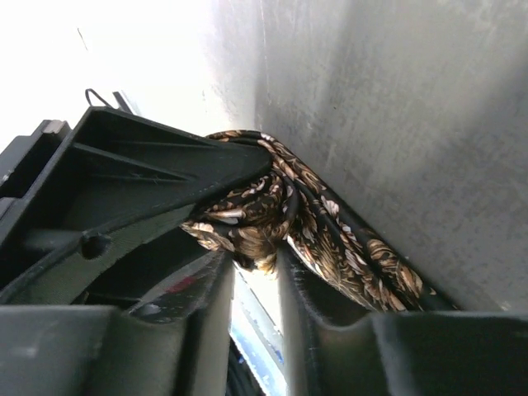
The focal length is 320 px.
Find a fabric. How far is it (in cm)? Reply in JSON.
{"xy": [290, 205], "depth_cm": 12.9}
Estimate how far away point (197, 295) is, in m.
0.083
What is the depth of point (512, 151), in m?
0.060
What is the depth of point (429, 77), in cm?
6.7
